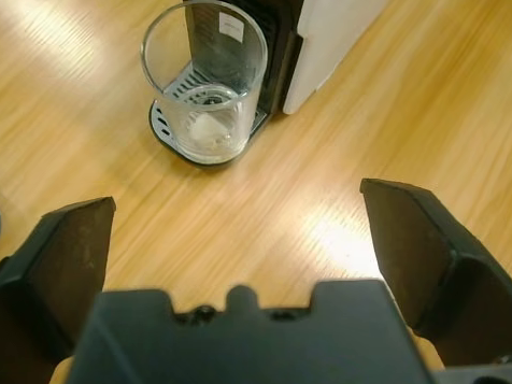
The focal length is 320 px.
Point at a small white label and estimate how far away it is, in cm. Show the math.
Position in the image: (229, 25)
Edge pixels: (219, 21), (243, 33)
Size in pixels = √((243 - 219)² + (33 - 21)²) = 27 px
Actual size ≈ 1.8 cm
Depth = focal length · actual size / size in pixels = 320 · 1.8 / 27 = 21.3 cm
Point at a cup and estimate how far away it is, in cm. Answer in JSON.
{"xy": [201, 97], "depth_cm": 26.6}
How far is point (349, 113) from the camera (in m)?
0.300
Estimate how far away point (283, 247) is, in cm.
26.6
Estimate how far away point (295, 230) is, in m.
0.270
